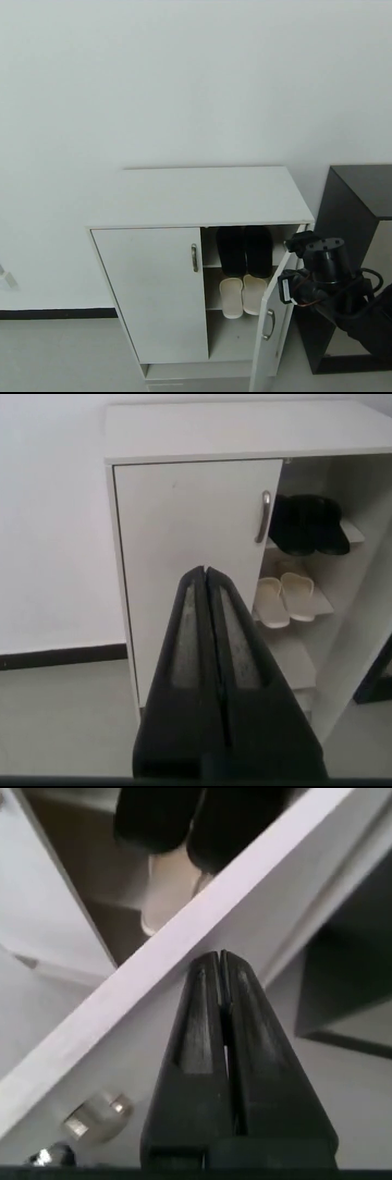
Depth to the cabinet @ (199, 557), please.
about 606 millimetres
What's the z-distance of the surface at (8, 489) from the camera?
about 749 millimetres
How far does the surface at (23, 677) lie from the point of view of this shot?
about 1084 millimetres
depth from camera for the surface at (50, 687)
about 1068 millimetres
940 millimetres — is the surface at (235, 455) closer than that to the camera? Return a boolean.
true
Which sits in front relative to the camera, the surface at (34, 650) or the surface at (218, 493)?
the surface at (218, 493)
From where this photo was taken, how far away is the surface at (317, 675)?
about 991 millimetres
